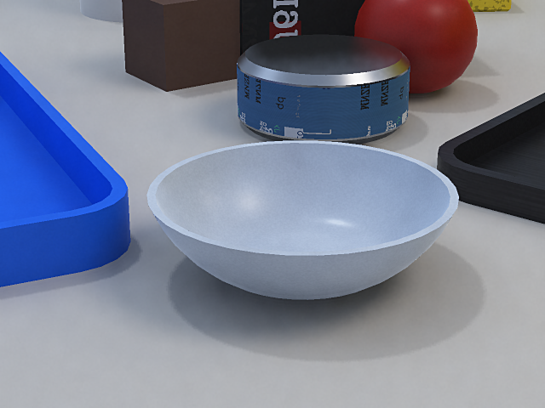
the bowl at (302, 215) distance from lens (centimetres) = 45.6
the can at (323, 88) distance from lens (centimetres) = 53.6
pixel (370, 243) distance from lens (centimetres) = 43.7
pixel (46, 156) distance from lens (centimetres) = 53.0
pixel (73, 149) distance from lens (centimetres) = 49.1
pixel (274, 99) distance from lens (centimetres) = 54.6
